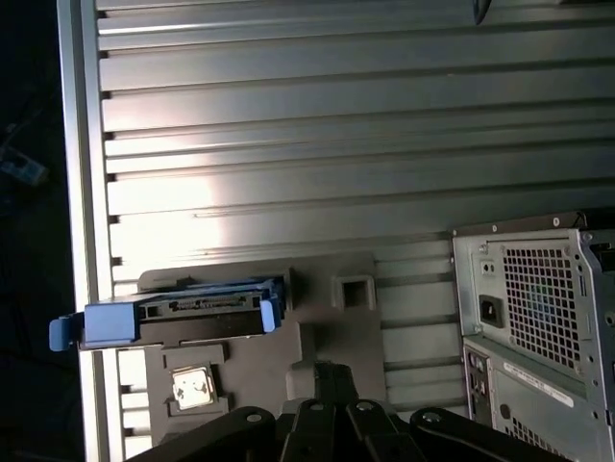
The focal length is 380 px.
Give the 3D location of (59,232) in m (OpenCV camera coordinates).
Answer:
(-0.757, -0.011, 1.147)

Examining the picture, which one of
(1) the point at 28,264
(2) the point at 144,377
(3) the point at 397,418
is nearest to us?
(3) the point at 397,418

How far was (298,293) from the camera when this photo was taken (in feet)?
1.160

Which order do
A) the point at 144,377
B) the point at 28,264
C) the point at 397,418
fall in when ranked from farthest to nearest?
the point at 28,264, the point at 144,377, the point at 397,418

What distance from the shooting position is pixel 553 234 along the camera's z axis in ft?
0.758

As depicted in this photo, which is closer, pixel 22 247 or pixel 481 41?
pixel 481 41

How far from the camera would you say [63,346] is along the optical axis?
192 millimetres

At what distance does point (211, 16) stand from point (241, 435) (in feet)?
1.260

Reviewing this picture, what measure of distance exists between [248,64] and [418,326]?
0.985ft

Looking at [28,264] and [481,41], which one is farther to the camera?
[28,264]

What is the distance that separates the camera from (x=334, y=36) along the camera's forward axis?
0.368m

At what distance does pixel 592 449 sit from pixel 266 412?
0.655 feet

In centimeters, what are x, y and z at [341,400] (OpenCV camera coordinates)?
(1.1, 5.4, 12.4)

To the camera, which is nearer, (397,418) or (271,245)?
(397,418)

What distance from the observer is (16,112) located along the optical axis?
3.817 feet

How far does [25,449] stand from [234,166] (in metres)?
1.314

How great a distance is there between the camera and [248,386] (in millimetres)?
349

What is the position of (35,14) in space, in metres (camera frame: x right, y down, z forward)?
(-0.856, -0.694, 1.183)

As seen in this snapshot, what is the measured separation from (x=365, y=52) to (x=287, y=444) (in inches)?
14.40

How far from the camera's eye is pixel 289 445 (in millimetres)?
89

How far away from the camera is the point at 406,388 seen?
0.359 m

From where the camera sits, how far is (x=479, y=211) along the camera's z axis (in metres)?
0.366

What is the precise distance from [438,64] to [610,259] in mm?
254
